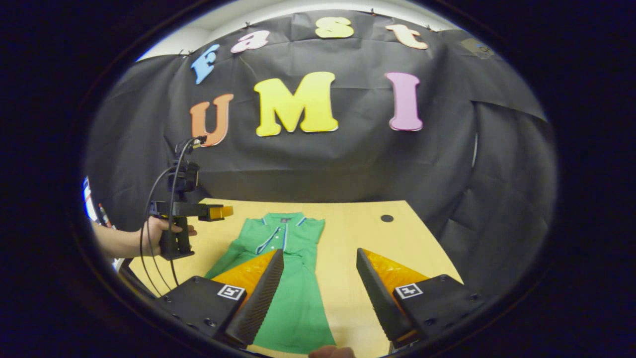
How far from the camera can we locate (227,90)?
1.844 ft

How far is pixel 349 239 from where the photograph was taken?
48.1 centimetres

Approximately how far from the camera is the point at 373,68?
47.8 cm

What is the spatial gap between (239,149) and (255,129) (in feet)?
0.44

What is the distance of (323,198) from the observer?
724 mm

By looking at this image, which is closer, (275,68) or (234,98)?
(275,68)

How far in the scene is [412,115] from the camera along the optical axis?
1.721ft

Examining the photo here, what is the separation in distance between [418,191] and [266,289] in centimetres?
77.4

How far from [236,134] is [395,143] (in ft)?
2.31

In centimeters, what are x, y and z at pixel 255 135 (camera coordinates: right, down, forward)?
(-28.2, -23.9, 63.6)

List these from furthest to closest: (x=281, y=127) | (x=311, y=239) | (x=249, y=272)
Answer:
(x=281, y=127)
(x=311, y=239)
(x=249, y=272)

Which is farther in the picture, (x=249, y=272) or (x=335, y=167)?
(x=335, y=167)

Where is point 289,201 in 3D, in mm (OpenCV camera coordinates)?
(-139, 99, 746)

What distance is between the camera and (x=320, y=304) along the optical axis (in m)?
0.26

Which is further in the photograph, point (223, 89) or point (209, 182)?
point (209, 182)

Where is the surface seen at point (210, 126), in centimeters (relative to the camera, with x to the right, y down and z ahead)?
(-55.4, -33.1, 62.2)

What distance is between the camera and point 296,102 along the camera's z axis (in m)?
0.57

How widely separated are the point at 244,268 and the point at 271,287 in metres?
0.03

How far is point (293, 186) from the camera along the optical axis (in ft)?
2.32

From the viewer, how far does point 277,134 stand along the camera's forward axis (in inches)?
24.64

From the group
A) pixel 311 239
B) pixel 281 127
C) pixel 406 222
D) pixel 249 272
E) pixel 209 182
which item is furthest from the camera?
pixel 209 182

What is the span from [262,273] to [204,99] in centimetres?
93.9

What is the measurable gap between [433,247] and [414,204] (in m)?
0.35
